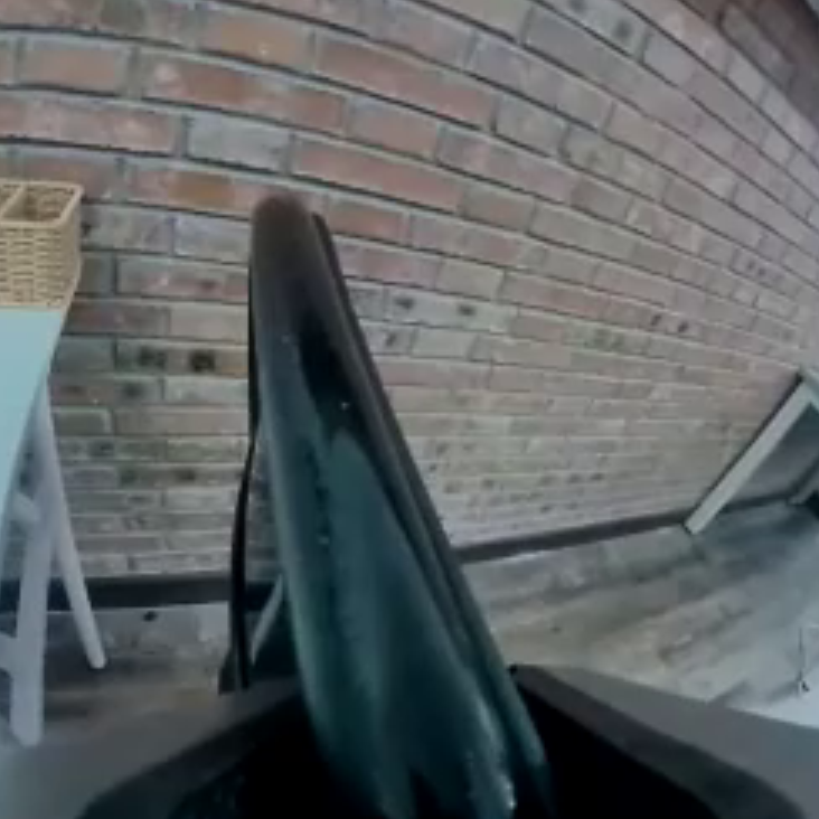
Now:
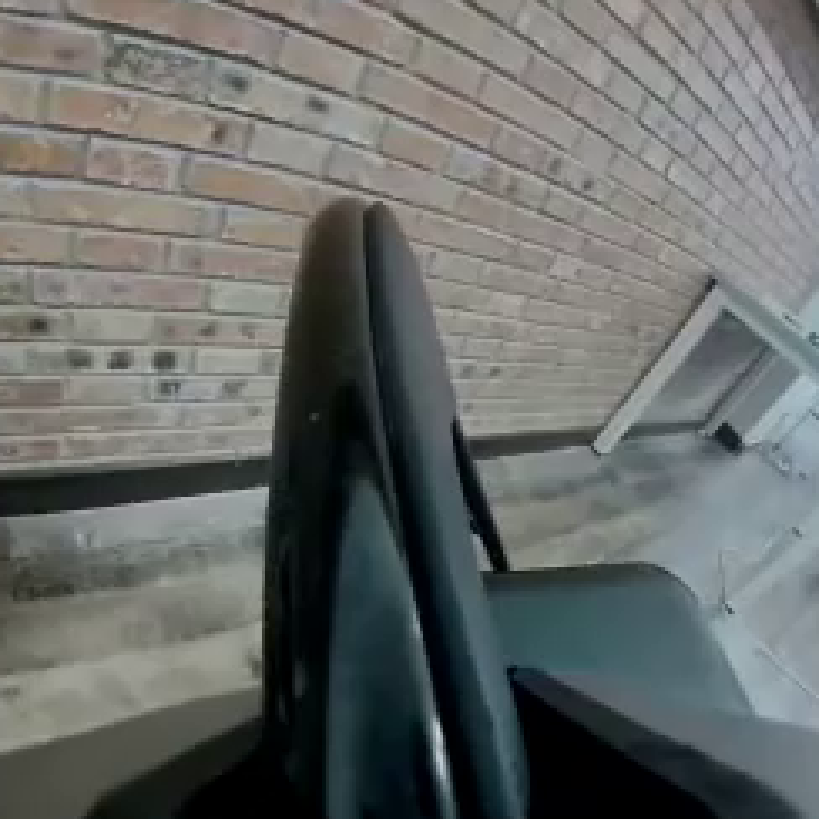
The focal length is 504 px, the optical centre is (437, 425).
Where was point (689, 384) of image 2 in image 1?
[780, 462]
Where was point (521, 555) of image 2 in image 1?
[614, 636]
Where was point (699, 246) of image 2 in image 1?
[787, 352]
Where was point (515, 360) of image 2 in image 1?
[616, 466]
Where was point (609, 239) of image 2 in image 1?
[702, 364]
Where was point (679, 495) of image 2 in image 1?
[766, 571]
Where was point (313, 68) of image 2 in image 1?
[464, 284]
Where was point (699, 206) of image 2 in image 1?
[787, 321]
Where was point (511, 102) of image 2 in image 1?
[620, 280]
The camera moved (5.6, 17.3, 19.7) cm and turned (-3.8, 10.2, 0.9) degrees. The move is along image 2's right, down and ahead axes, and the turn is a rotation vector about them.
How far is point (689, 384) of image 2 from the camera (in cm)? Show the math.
Same point in image 1: (780, 462)
Lens distortion: too large to triangulate
Depth ≈ 201.2 cm
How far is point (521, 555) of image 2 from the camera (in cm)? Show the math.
Same point in image 1: (614, 636)
Lens distortion: too large to triangulate
Depth ≈ 121.8 cm
